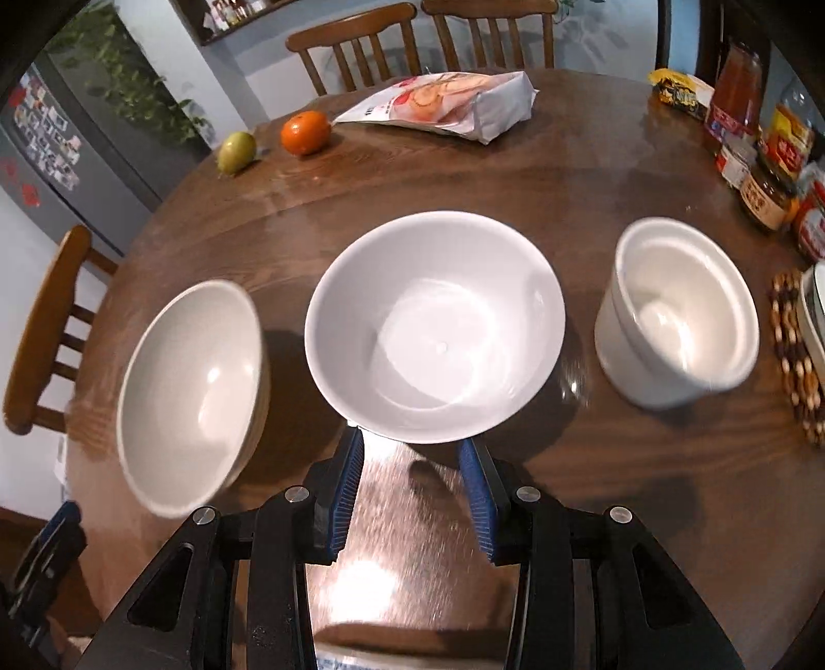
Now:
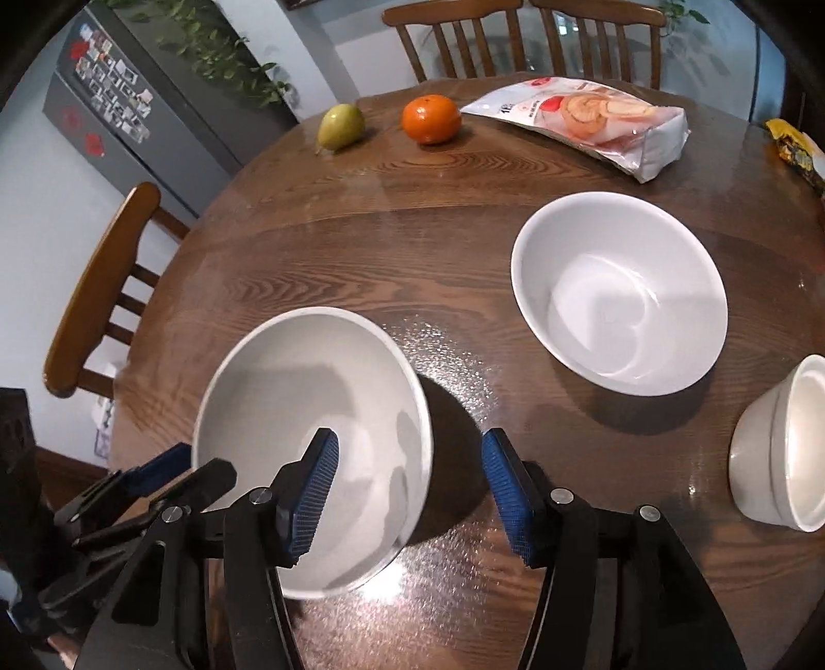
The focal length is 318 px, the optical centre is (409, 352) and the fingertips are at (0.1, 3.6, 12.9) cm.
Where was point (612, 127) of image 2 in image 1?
[447, 101]
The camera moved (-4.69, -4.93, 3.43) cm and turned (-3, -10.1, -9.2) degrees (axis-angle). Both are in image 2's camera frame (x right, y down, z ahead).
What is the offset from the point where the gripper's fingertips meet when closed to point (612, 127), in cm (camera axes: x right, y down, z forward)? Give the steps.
Same point in image 1: (447, 101)
Lens distortion: too large to triangulate
Estimated depth ~ 15.6 cm
Right of the camera ~ 15.2 cm
Down from the camera ~ -16.9 cm
Offset = (right, down, depth) - fingertips = (15.2, -16.9, 15.6) - (0.1, 3.6, 12.9) = (15.1, -20.5, 2.7) cm
Is that point where the fingertips would close? no
